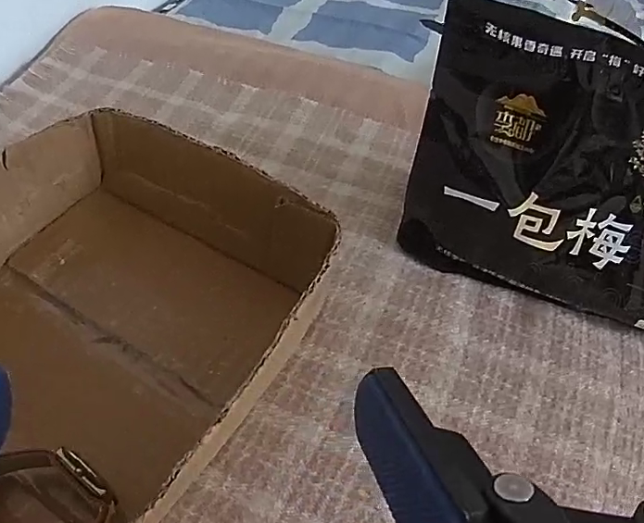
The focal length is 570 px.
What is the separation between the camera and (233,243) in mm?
298

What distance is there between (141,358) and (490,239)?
0.187 metres

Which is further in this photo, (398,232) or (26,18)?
(26,18)

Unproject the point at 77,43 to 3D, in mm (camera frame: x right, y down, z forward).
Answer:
(-208, -193, 439)

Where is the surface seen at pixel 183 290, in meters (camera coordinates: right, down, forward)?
(-0.070, 0.015, 0.285)

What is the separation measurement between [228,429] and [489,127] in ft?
0.599

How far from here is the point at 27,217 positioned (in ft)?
0.931

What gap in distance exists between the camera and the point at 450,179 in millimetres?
283

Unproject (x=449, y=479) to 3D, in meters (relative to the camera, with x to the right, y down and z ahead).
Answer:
(0.021, 0.034, 0.084)

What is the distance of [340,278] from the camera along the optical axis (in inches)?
12.30

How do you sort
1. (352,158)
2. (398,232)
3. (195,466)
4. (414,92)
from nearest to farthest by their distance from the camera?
(195,466), (398,232), (352,158), (414,92)

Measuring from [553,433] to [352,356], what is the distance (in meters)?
0.112

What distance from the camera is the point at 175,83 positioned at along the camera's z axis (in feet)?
1.382

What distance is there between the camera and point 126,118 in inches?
11.16

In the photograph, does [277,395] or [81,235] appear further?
[81,235]

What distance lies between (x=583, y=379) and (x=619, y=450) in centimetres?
4.5

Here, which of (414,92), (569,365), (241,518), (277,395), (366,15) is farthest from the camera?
(366,15)

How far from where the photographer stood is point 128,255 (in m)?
0.293

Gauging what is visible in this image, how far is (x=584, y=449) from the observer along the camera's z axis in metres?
0.255

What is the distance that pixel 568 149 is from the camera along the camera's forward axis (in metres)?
0.261

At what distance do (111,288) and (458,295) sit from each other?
0.187 meters

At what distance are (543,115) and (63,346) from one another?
258 millimetres

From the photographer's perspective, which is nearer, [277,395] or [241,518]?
[241,518]
